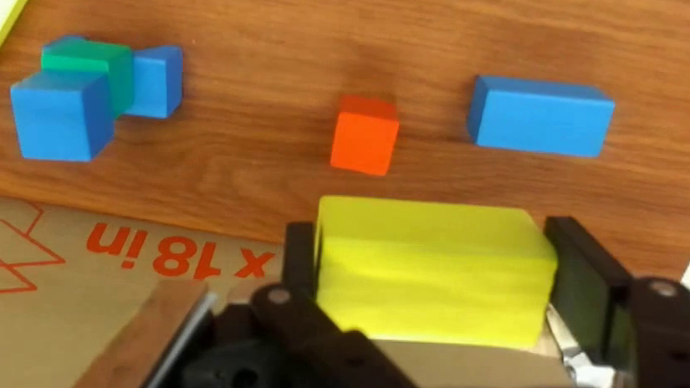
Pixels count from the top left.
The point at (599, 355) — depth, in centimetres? 14
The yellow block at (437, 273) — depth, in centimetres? 15
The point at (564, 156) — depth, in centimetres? 33
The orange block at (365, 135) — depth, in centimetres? 30
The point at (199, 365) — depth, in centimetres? 11
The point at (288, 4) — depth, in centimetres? 30
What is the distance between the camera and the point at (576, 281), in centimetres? 15
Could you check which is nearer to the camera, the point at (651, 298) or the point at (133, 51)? point at (651, 298)
